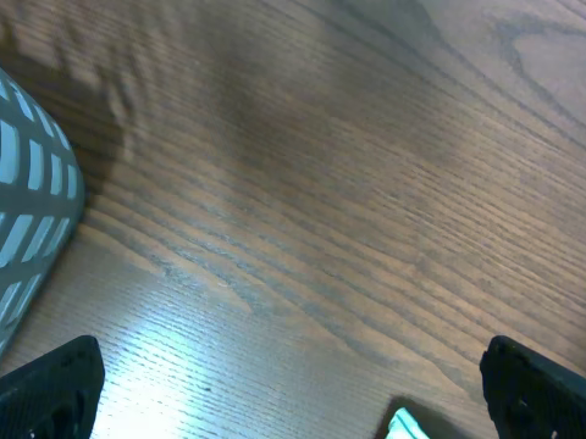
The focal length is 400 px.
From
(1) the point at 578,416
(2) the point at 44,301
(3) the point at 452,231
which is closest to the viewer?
(1) the point at 578,416

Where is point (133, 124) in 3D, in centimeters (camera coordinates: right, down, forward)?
(-10.1, -6.0, 25.1)

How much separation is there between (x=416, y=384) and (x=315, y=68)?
224mm

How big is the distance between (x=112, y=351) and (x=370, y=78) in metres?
0.245

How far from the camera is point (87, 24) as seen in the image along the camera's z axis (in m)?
0.250

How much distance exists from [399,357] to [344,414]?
0.052 meters

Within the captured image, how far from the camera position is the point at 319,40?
269 mm

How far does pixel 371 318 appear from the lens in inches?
10.44

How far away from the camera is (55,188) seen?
0.560ft

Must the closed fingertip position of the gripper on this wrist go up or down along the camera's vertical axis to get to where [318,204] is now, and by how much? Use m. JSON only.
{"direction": "up", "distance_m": 0.044}

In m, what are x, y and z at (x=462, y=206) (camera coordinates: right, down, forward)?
(0.118, -0.009, 0.277)

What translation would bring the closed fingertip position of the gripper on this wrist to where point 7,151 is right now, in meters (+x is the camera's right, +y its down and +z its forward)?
(-0.091, -0.056, 0.032)

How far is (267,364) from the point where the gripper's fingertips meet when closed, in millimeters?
171

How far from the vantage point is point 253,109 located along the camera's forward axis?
0.261m

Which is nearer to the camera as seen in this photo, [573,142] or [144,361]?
[144,361]

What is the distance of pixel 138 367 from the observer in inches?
9.64

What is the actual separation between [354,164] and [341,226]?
43 millimetres

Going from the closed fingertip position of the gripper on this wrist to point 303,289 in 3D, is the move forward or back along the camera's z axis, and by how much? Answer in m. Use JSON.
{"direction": "forward", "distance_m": 0.165}

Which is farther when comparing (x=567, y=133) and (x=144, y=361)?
(x=567, y=133)

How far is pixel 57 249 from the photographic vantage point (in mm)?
213

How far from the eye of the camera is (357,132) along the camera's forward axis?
26.9cm

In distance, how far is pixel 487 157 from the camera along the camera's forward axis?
0.281 meters

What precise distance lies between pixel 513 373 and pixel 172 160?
0.731 feet

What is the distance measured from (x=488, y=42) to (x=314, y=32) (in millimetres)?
128

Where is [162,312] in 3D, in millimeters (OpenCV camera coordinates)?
(-82, 59, 248)

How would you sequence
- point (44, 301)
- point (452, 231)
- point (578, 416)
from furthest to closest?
point (452, 231)
point (44, 301)
point (578, 416)

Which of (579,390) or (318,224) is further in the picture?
(318,224)
